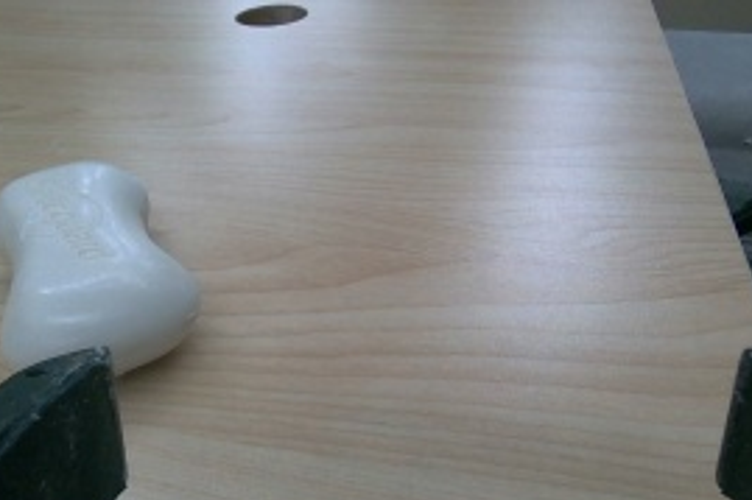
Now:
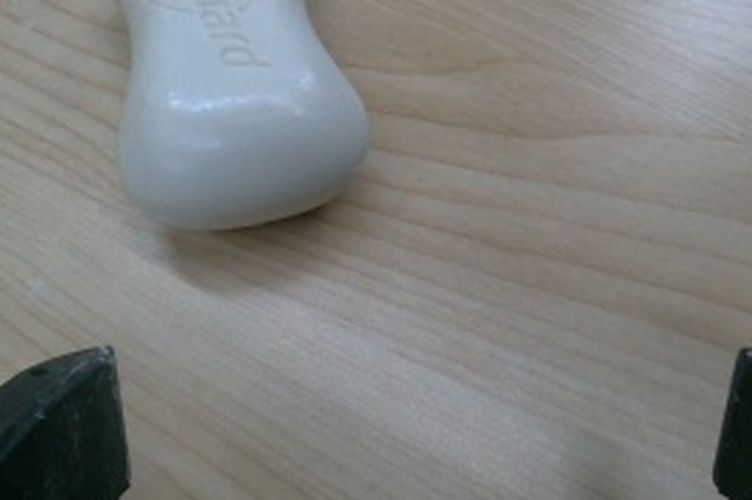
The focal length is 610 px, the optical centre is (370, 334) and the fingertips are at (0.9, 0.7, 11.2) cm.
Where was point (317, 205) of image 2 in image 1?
[166, 351]
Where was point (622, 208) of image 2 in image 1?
[407, 314]
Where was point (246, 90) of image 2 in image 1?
[99, 272]
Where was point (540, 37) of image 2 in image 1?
[328, 230]
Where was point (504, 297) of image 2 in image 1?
[325, 387]
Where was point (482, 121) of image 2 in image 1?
[292, 284]
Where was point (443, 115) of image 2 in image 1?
[262, 286]
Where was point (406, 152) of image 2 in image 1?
[237, 313]
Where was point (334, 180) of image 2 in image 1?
[174, 325]
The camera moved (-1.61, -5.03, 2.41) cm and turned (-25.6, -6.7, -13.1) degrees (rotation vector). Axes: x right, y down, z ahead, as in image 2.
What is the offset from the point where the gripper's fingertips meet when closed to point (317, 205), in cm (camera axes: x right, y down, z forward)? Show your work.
Match in image 1: (166, 351)
Lens distortion: small
With the camera's turn undone = (166, 351) rotated by (25.6, 6.7, 13.1) degrees = (260, 24)
Shift in y = 24 - 205 = -181 px
Pixels from centre = 24 - 334 = -310 px
Depth = (focal length × move down - pixels from centre × move ahead) / shift = (610 × (-5.03) - (-310) × 2.41) / (-181) = (-3068.3 - (-747.1)) / (-181) = -2321.2 / (-181) = 12.8 cm
Right of the camera = (x - centre x) × depth / focal length = (317 - 370) × 12.8 / 610 = -1.1 cm
Down from the camera = (y - centre y) × depth / focal length = (205 - 334) × 12.8 / 610 = -2.7 cm
From the fingertips = (right, down, depth) - fingertips = (-1.1, -2.7, 12.8) - (0.9, 0.7, 11.2) = (-2.0, -3.4, 1.6) cm
Between the fingers? no
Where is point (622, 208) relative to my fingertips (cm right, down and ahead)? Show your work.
Match in image 1: (407, 314)
Lens distortion: small
With the camera's turn undone = (407, 314) rotated by (25.6, 6.7, 13.1) degrees = (528, 36)
Shift in y = 36 - 208 = -172 px
Pixels from centre = 36 - 334 = -298 px
Depth = (focal length × move down - pixels from centre × move ahead) / shift = (610 × (-5.03) - (-298) × 2.41) / (-172) = (-3068.3 - (-718.18)) / (-172) = -2350.12 / (-172) = 13.7 cm
Right of the camera = (x - centre x) × depth / focal length = (622 - 370) × 13.7 / 610 = 5.7 cm
Down from the camera = (y - centre y) × depth / focal length = (208 - 334) × 13.7 / 610 = -2.8 cm
From the fingertips = (right, down, depth) - fingertips = (5.7, -2.8, 13.7) - (0.9, 0.7, 11.2) = (4.8, -3.5, 2.5) cm
Between the fingers? no
